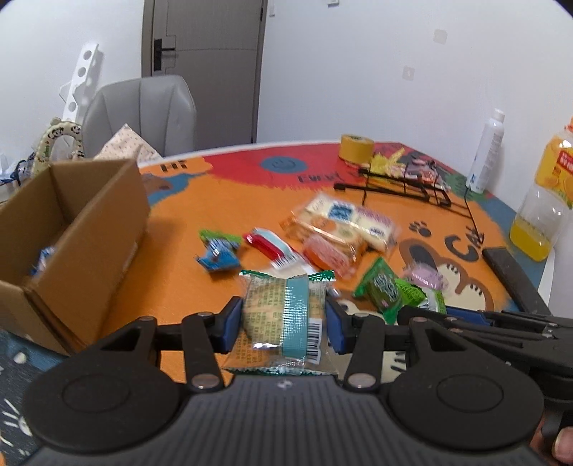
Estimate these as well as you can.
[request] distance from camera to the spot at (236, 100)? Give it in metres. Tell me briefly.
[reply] The depth is 1.847 m.
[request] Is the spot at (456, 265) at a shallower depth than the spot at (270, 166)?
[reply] Yes
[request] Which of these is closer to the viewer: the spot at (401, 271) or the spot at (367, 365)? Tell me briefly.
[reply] Closer: the spot at (367, 365)
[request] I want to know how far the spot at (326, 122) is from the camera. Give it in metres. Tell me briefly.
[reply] 1.279 m from the camera.
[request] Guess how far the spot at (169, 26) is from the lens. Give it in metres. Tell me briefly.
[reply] Close to 1.252 m.
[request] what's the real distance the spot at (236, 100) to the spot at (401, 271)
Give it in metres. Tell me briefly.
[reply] About 1.968 m.
